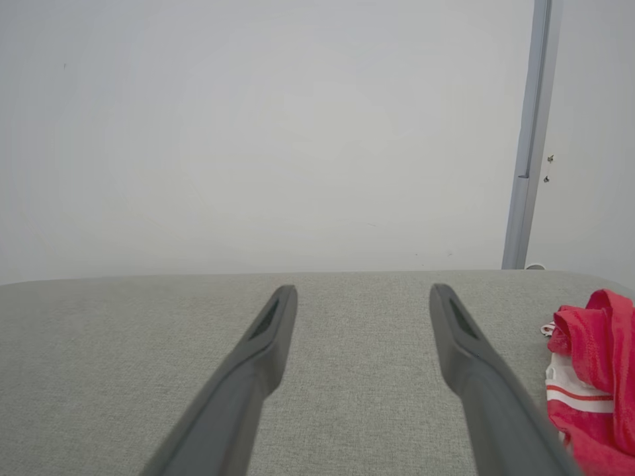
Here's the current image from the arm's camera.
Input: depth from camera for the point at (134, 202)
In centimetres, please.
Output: The depth is 66.8 cm.
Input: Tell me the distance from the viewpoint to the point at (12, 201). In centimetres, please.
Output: That's 71.0 cm.
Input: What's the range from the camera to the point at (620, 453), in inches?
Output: Somewhere near 7.0 in.
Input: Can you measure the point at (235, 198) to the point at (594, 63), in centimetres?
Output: Straight line: 65.8 cm.
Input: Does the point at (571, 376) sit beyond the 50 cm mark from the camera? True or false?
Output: False.
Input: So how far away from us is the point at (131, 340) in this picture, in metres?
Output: Around 0.368 m.
